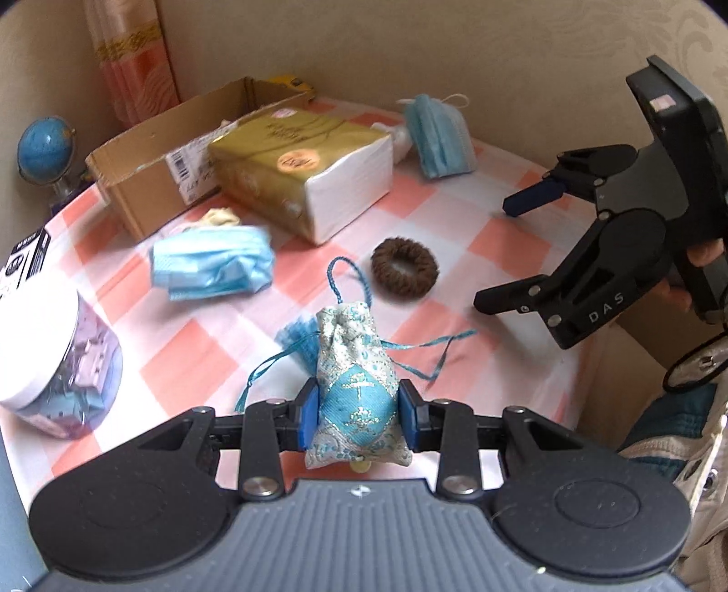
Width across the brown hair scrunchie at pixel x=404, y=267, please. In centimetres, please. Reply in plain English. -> From the image, the width of the brown hair scrunchie at pixel x=404, y=267 is estimated at 4.6 cm.
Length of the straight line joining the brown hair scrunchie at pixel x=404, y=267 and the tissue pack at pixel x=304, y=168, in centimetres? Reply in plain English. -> The Euclidean distance from the brown hair scrunchie at pixel x=404, y=267 to the tissue pack at pixel x=304, y=168 measures 9.5 cm.
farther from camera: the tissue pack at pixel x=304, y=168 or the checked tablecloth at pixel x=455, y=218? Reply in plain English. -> Of the tissue pack at pixel x=304, y=168 and the checked tablecloth at pixel x=455, y=218, the camera is farther from the checked tablecloth.
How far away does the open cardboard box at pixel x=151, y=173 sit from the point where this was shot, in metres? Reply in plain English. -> The range from the camera to the open cardboard box at pixel x=151, y=173 is 0.232 m.
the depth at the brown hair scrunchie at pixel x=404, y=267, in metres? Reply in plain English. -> From where the picture was taken, the brown hair scrunchie at pixel x=404, y=267 is about 0.226 m away.
